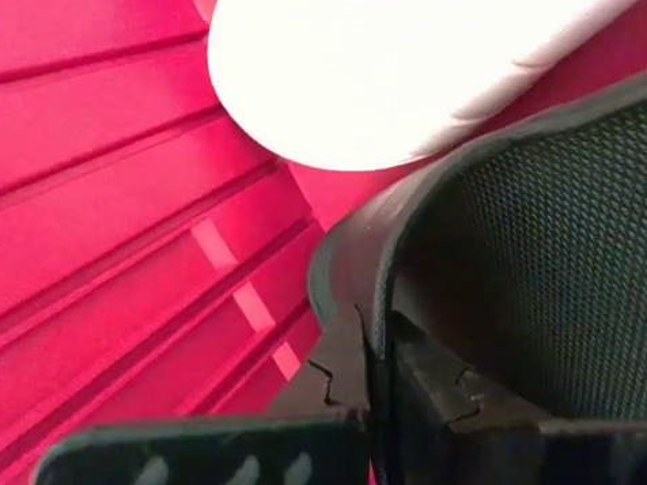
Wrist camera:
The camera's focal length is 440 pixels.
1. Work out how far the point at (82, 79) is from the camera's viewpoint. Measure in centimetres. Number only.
15.7
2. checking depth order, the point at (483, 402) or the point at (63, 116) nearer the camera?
point at (483, 402)
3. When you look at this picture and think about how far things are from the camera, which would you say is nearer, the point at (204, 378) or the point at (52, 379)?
point at (52, 379)
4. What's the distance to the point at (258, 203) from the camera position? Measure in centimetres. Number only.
20.3
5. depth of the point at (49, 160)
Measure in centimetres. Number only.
14.5
